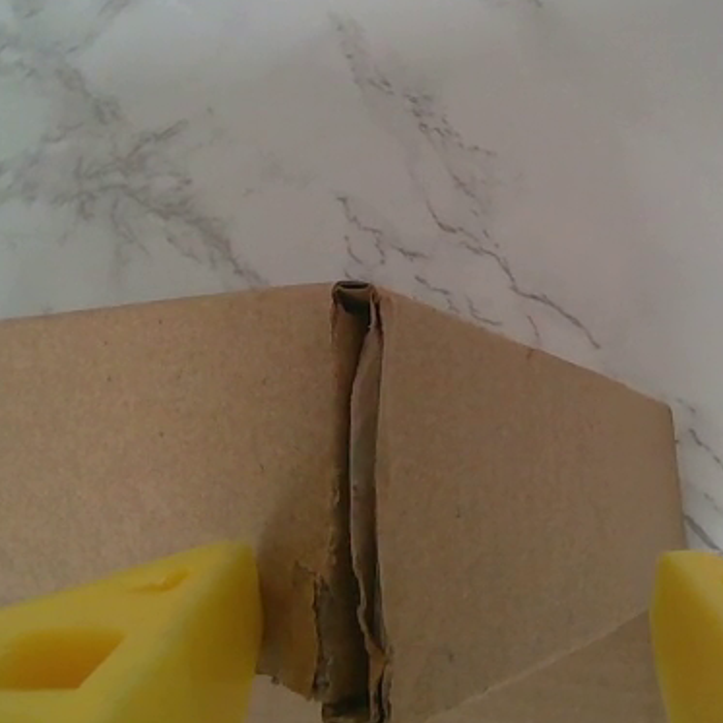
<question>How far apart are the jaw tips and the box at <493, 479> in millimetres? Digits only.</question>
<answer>24</answer>
